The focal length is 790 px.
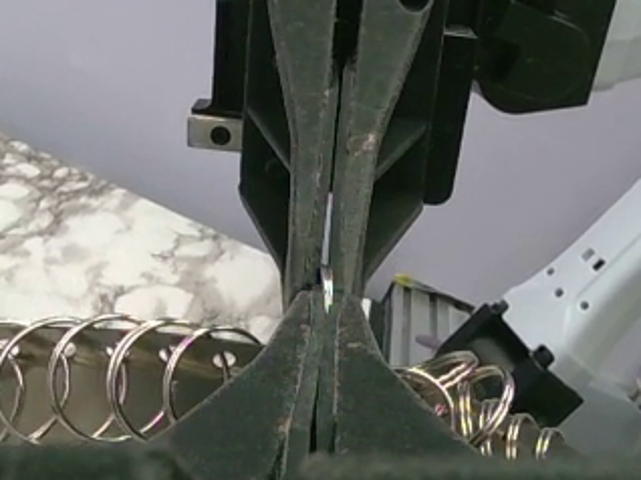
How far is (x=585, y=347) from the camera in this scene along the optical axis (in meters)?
0.476

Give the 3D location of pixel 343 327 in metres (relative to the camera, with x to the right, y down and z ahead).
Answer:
(0.004, 0.014, 0.125)

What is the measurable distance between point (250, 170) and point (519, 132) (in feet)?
1.919

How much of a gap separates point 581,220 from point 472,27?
0.601 metres

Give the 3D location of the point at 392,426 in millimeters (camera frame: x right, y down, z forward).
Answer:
(8, 20, 86)

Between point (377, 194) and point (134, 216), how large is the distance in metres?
0.552

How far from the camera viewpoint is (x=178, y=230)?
0.741m

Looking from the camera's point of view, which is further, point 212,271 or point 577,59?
point 212,271

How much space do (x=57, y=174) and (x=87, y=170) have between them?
0.245ft

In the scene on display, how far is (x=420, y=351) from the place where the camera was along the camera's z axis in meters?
0.728

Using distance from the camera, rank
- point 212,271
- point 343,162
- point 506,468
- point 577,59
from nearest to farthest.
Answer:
1. point 506,468
2. point 343,162
3. point 577,59
4. point 212,271

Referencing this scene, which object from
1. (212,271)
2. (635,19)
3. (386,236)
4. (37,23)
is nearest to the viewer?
(386,236)

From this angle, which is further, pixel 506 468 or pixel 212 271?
pixel 212 271

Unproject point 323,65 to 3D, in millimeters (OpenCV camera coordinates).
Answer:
(1, -38, 173)

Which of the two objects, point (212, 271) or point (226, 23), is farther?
point (212, 271)

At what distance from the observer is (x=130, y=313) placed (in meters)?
0.606

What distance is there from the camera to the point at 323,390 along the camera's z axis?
3.88 inches

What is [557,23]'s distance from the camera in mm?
297

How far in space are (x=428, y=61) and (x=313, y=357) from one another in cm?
11.3

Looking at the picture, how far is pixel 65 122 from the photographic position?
792 mm

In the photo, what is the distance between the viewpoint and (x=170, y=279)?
2.190 feet

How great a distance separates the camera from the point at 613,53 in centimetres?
34.1

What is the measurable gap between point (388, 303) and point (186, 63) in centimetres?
31.1
